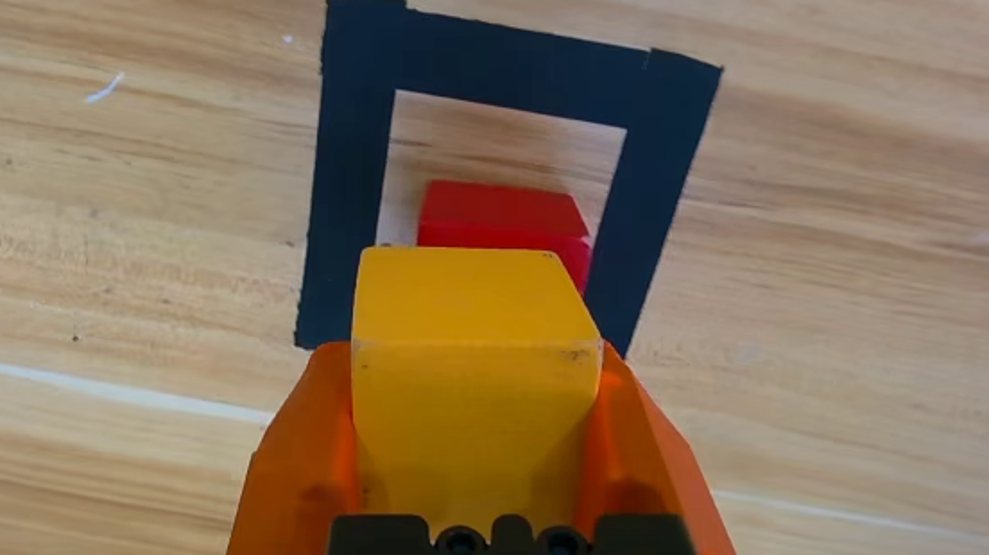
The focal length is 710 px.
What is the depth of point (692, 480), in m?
0.104
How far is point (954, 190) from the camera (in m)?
0.188
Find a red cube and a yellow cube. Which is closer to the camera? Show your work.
Red cube: pixel (507, 222), depth ≈ 16.6 cm
Yellow cube: pixel (472, 382), depth ≈ 11.5 cm
Depths: 11.5 < 16.6
Answer: yellow cube
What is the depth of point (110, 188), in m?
0.202
